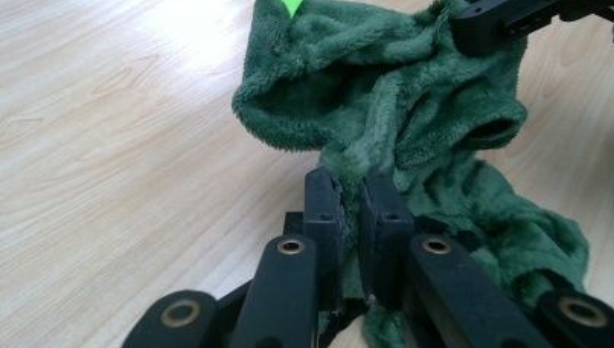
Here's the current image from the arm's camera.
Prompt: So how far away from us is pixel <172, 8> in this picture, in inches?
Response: 12.5 inches

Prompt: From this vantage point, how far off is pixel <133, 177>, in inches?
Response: 8.8 inches

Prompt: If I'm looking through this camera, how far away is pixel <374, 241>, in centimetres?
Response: 7.6 centimetres

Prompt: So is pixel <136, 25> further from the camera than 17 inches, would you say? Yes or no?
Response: No

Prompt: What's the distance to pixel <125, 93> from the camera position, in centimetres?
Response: 25.9 centimetres

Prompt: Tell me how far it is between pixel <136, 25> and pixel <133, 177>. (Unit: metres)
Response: 0.163 metres

